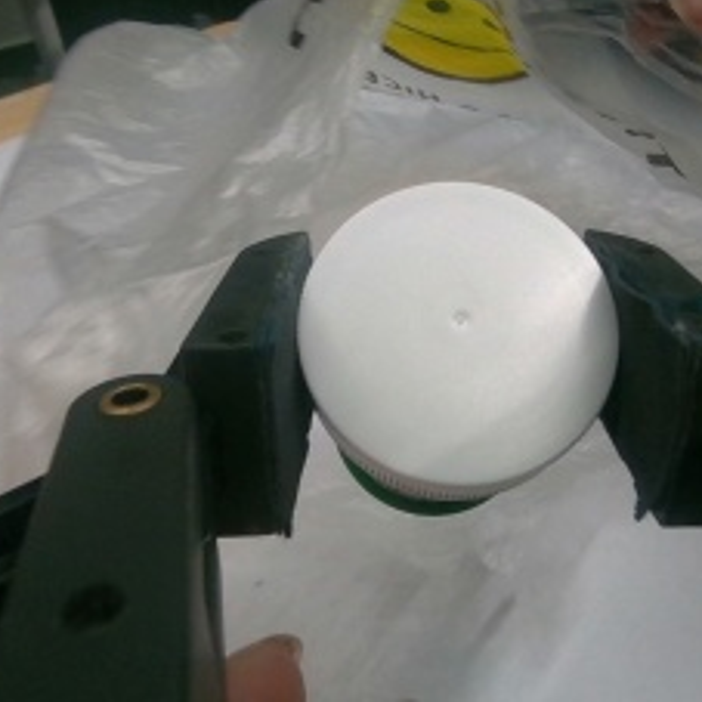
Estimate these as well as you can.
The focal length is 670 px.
Operator: Not the length, the width: how wide is the round white cap located at (459, 320)? No need to be exact. Use a full sentence.
Robot: The round white cap located at (459, 320) measures 2 inches across.
